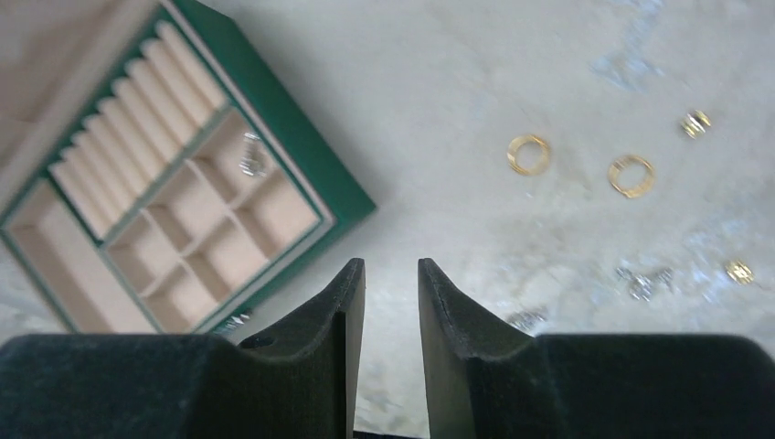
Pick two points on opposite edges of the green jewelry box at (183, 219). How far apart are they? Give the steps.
Physical span ~ 16.7 cm
Edge pixels: (90, 98), (251, 306)
Apparent span = sqrt((251 - 90)**2 + (306 - 98)**2) = 263 px
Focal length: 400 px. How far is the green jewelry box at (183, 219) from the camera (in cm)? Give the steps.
Distance from the camera = focal length * physical span / apparent span = 400 * 16.7 / 263 = 25.4 cm
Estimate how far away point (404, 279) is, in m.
0.27
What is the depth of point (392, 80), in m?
0.25
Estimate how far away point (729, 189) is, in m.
0.21
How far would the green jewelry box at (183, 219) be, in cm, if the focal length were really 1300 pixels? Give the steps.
Distance from the camera = focal length * physical span / apparent span = 1300 * 16.7 / 263 = 82.5 cm
